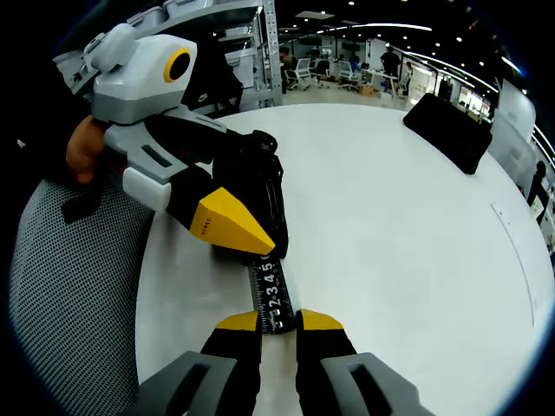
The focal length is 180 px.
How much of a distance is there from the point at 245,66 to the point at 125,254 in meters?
1.09

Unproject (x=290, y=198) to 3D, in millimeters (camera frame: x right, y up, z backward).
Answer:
(12, 23, -201)

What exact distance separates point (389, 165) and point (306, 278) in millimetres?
215

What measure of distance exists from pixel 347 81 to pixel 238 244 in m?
4.83

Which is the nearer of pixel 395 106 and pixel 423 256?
pixel 423 256

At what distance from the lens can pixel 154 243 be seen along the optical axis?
0.18 m

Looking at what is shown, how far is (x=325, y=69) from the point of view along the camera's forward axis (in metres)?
3.26

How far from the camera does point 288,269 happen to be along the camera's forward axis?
0.15 m

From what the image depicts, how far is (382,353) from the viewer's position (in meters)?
0.10

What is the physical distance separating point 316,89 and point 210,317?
427.8cm

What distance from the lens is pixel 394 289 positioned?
0.424 ft

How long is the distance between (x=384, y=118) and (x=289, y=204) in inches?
15.70

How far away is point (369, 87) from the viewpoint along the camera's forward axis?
2.94 metres

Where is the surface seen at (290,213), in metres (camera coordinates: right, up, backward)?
(0.011, 0.006, -0.189)

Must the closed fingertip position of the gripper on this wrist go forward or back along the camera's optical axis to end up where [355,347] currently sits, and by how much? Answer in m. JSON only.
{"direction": "back", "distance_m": 0.020}

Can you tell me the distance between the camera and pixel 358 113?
0.38 m

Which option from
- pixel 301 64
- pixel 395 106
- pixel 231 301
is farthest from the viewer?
pixel 301 64

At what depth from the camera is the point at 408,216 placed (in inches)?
6.91

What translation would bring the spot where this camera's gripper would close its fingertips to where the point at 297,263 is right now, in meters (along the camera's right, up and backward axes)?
(0.011, 0.024, -0.029)

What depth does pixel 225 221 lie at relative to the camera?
0.10 meters

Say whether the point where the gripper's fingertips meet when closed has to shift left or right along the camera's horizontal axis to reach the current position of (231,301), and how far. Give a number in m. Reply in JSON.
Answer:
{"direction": "left", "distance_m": 0.043}

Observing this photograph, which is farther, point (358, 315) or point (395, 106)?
point (395, 106)

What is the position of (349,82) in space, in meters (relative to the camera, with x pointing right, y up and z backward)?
(1.667, 3.250, -3.215)

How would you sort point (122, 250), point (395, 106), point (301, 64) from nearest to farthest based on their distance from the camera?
point (122, 250) → point (395, 106) → point (301, 64)

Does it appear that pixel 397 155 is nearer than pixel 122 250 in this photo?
No

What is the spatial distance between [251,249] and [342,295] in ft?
0.27

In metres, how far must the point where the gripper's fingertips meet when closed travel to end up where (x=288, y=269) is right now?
0.03
